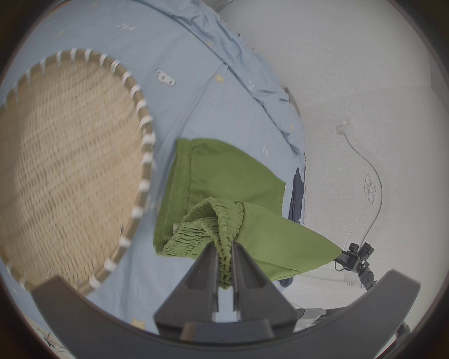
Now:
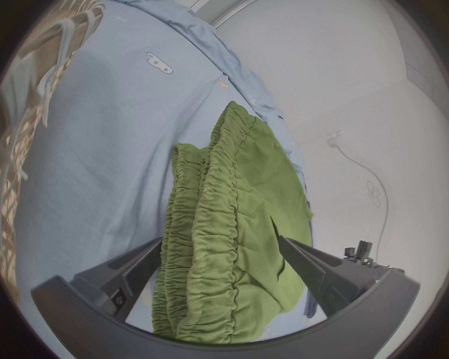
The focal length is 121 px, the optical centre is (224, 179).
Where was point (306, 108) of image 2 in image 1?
[321, 89]
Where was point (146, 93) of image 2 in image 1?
[159, 110]
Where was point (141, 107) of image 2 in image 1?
[157, 120]
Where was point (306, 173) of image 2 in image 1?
[309, 156]
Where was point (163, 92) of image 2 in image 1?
[168, 106]
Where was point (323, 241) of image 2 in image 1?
[312, 221]
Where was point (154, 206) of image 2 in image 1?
[166, 169]
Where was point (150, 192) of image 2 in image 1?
[165, 163]
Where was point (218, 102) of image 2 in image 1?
[210, 99]
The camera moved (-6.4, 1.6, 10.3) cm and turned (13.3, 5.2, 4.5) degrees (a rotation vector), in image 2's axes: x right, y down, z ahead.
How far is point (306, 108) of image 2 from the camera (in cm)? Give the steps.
Match in image 1: (321, 89)
Lens distortion: too large to triangulate
Depth ≈ 123.6 cm
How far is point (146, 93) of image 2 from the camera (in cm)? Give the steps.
Match in image 1: (159, 110)
Lens distortion: too large to triangulate
Depth ≈ 9.3 cm
